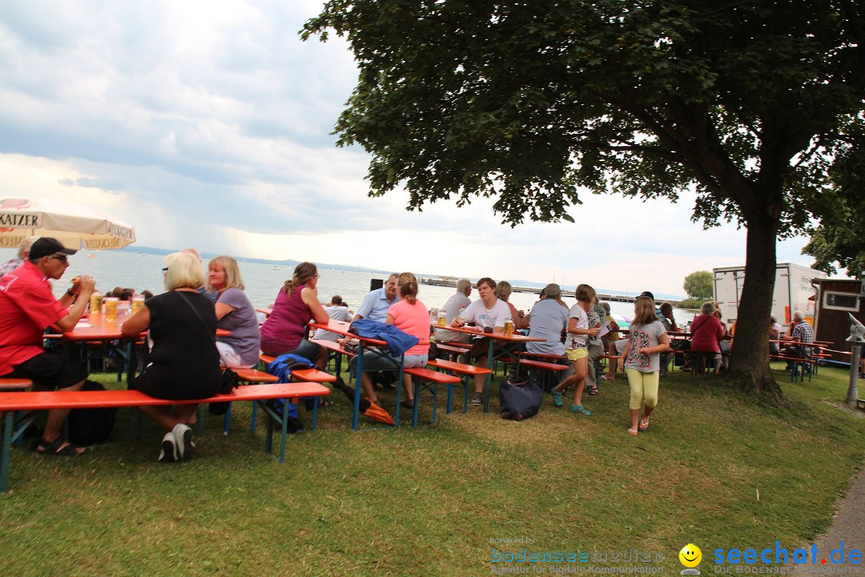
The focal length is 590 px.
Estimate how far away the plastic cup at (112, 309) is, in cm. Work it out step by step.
Edges: (112, 297), (109, 322)
Actual size ≈ 21.8 cm
Apparent size = sqrt((112 - 109)^2 + (322 - 297)^2) = 25 px
Distance = focal length * actual size / apparent size = 590 * 21.8 / 25 = 514.5 cm
